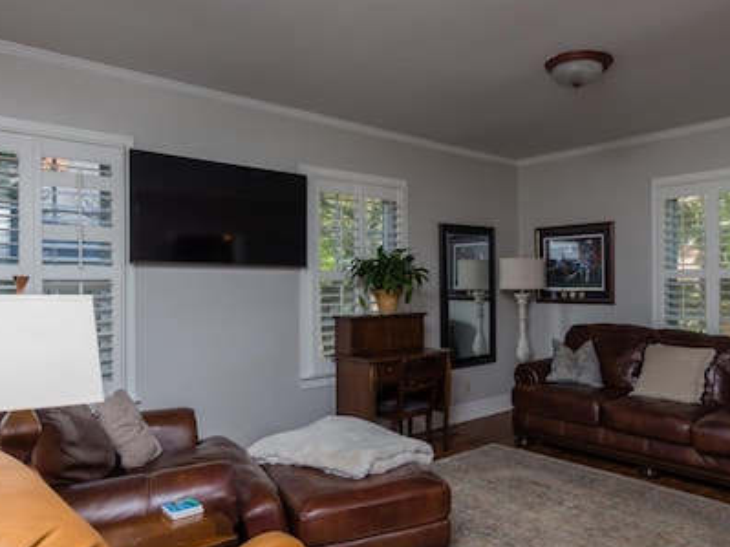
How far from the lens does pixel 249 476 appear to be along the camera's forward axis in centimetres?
253

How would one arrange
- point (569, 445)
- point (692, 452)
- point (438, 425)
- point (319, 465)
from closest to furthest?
1. point (319, 465)
2. point (692, 452)
3. point (569, 445)
4. point (438, 425)

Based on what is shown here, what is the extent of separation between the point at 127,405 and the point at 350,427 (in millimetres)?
1134

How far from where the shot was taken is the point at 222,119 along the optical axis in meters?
4.22

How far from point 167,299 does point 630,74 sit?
3.28 m

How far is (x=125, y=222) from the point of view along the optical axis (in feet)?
12.5

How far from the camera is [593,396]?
4101 mm

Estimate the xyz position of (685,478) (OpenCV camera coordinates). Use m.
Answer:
(2.21, 1.41, 3.59)

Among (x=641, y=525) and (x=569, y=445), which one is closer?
(x=641, y=525)

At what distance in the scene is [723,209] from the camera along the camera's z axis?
4.38 m

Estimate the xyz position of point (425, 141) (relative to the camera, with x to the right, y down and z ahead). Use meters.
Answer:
(0.57, -1.19, 5.27)

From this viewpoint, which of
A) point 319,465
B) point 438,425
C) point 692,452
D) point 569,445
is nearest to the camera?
point 319,465

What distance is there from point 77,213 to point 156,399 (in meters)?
1.22

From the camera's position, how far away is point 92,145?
3737mm

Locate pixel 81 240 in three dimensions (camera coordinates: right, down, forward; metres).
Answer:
(-1.65, -0.18, 3.67)

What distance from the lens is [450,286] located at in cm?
540

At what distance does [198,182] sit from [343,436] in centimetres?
204

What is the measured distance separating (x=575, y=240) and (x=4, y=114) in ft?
14.8

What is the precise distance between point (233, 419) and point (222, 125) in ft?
6.75

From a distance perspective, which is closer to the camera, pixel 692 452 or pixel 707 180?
pixel 692 452

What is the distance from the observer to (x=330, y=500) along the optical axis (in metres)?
2.37

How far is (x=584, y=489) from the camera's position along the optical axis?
3.46m

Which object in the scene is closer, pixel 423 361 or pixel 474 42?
pixel 474 42
